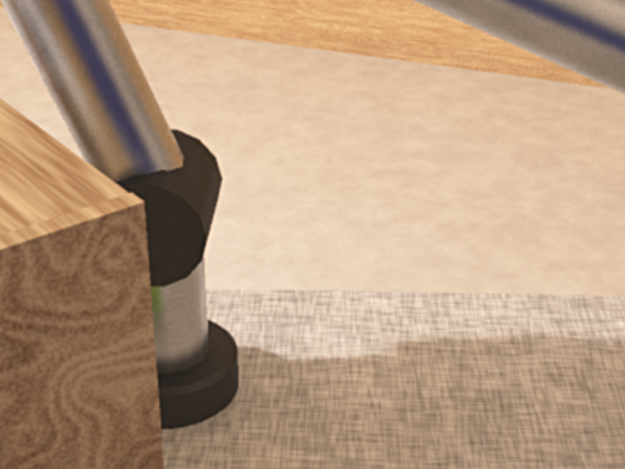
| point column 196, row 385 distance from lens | 797 mm |
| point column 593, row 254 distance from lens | 2473 mm |
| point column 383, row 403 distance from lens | 835 mm |
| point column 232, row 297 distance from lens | 951 mm |
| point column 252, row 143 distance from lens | 2919 mm |
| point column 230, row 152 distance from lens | 2876 mm |
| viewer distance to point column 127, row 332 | 445 mm |
